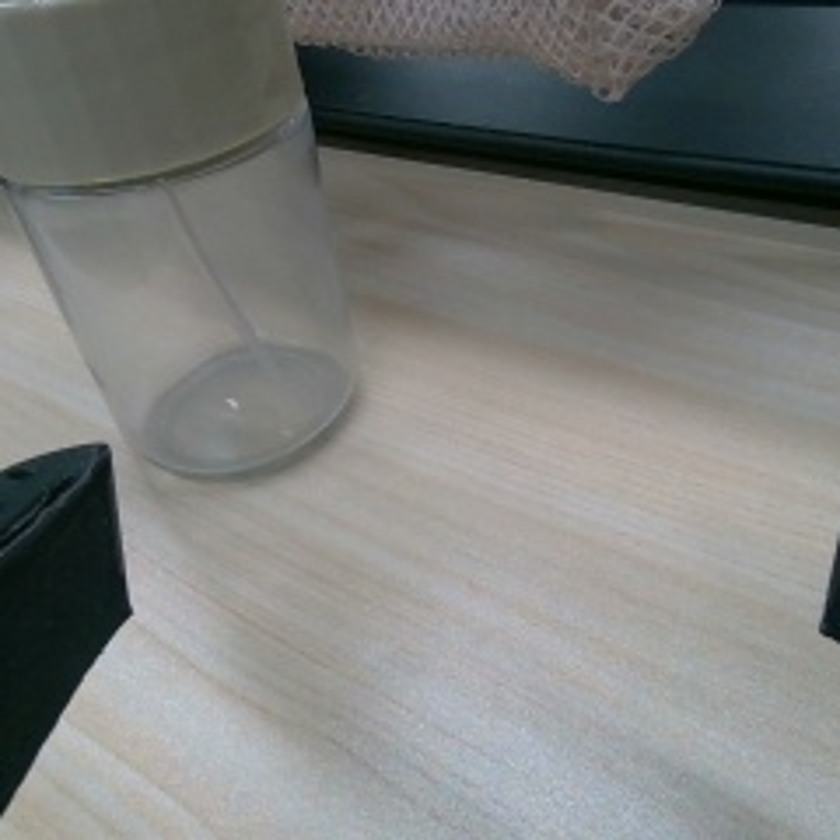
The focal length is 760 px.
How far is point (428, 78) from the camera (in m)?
0.33
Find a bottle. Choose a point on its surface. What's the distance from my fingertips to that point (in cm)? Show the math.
Where the fingertips would meet: at (461, 463), depth: about 11.2 cm
Bottle: at (131, 96), depth: about 12.3 cm
Forward = object depth - fingertip depth = 12.3 - 11.2 = 1.1 cm
Right of the fingertips: about -5.3 cm
Down from the fingertips: about -5.9 cm
Total distance = sqrt(forward^2 + right^2 + down^2) = sqrt(1.1^2 + (-5.3)^2 + (-5.9)^2) = 8.0 cm
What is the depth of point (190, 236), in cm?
14.2
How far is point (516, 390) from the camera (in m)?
0.20
